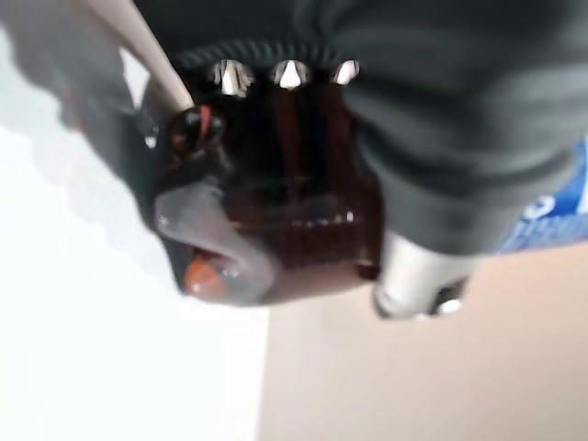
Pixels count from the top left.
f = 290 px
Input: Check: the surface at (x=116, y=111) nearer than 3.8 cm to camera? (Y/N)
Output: N
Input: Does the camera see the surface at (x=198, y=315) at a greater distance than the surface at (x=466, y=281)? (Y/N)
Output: Y
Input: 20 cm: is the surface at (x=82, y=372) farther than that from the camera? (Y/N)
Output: N
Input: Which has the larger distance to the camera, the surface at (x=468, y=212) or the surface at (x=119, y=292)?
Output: The surface at (x=119, y=292)
